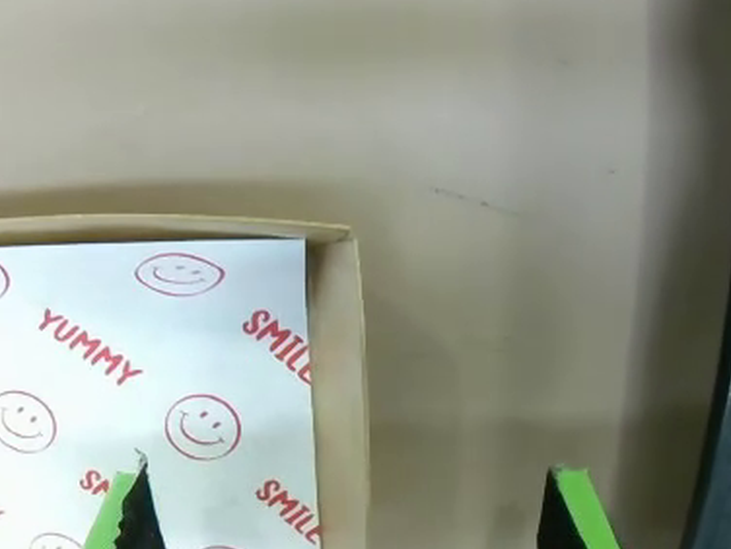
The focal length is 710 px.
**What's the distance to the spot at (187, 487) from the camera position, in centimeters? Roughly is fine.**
16

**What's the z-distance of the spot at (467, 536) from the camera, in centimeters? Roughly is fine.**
17

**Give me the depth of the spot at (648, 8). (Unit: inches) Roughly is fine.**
5

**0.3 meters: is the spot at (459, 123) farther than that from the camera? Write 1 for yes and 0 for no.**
0

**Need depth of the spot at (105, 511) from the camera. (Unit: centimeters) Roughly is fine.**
11

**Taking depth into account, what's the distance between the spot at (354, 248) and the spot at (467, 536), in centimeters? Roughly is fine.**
8

